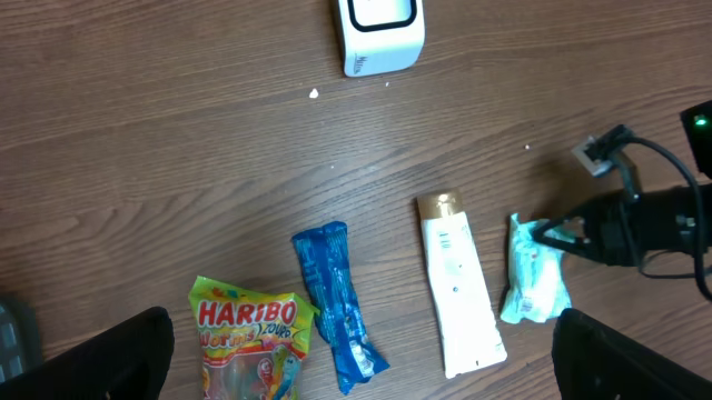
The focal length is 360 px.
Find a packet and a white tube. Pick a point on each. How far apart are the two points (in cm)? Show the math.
Packet: pixel (253, 323), depth ~ 36.3 cm
White tube: pixel (473, 346), depth ~ 41.3 cm
Gap in the image plane ~ 24.2 cm
Depth gap = 41.3 - 36.3 = 5.0 cm
Distance = sqrt(gap in the image plane**2 + depth gap**2) = sqrt(24.2**2 + 5.0**2) = 24.7 cm
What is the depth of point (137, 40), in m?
0.40
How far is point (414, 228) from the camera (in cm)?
43.1
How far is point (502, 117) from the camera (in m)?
0.46
